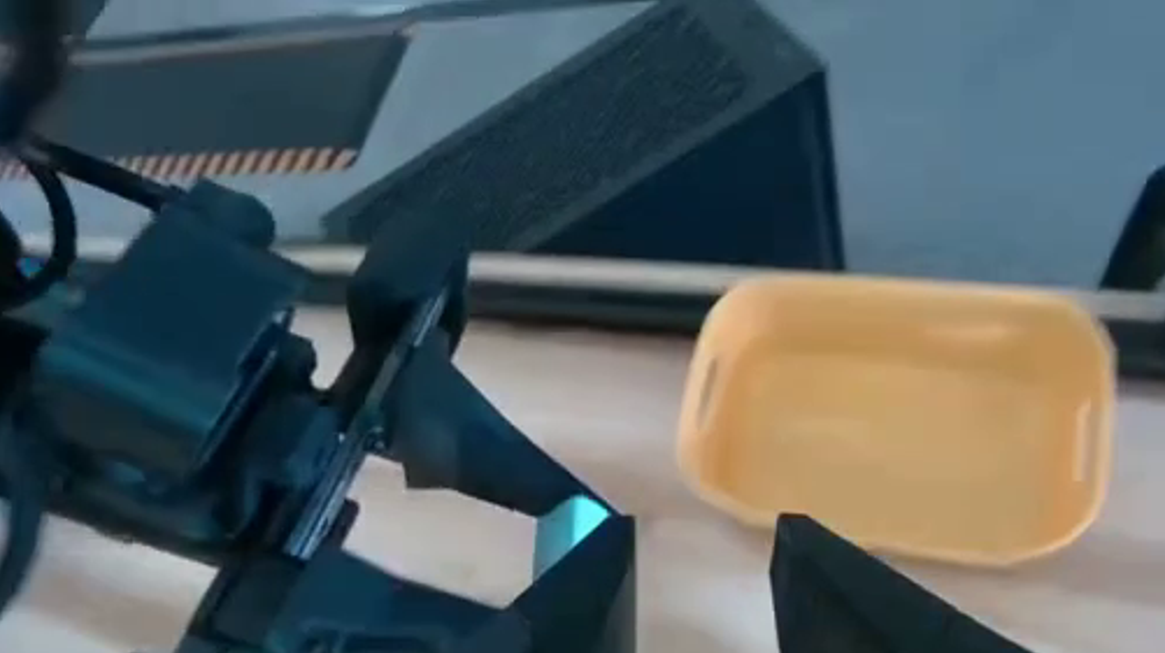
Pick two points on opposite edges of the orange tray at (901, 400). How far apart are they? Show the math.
Physical span ~ 15.8 cm
Opposite edges: (685, 402), (1109, 434)
Span in the image = sqrt((1109 - 685)**2 + (434 - 402)**2) = 425 px
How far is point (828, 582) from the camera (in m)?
0.082
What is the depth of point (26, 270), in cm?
18.8
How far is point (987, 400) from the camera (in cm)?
33.4
